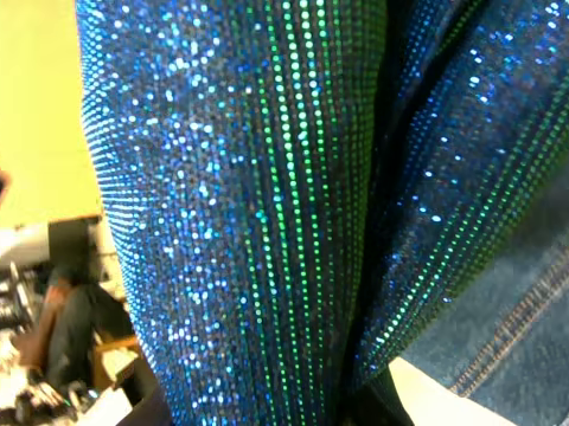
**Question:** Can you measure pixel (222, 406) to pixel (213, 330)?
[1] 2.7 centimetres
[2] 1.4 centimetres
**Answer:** [2]

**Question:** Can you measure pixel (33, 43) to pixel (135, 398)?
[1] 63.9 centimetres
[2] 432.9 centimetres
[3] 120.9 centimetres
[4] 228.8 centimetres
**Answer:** [1]

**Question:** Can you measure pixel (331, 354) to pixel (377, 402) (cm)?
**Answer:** 1.0 centimetres

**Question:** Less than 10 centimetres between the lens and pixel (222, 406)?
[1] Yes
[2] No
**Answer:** [1]

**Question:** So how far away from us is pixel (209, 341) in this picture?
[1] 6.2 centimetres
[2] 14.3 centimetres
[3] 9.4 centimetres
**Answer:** [1]

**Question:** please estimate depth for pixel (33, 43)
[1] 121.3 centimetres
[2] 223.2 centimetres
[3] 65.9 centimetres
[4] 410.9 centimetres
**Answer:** [3]

